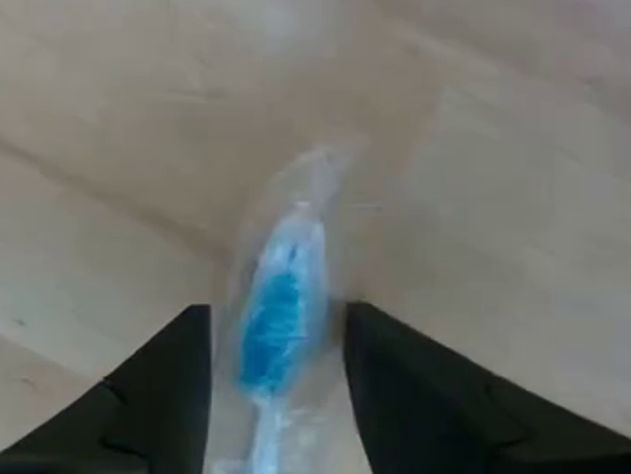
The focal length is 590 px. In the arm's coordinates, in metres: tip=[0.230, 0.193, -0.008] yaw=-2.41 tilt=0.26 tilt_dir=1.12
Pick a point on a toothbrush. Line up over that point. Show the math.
Toothbrush: at (282, 326)
Where the gripper would land: (291, 334)
Error right in the image ~ -0.001 m
Error up in the image ~ 0.005 m
Image right, in the arm's axes = (cos(yaw), sin(yaw)) = (cos(-2.41), sin(-2.41)) = (-0.744, -0.668)
Image up, in the arm's axes = (-sin(yaw), cos(yaw)) = (0.668, -0.744)
Move = error right * image right + error up * image up = -0.001 * (-0.744, -0.668) + 0.005 * (0.668, -0.744) = (0.004, -0.003) m
Target = tip + move = (0.230, 0.193) + (0.004, -0.003) = (0.234, 0.190) m
Distance to move = sqrt(0.004**2 + (-0.003)**2) = 0.005 m
Lined up before the move (within 0.02 m)? 0.005 < 0.02, so yes
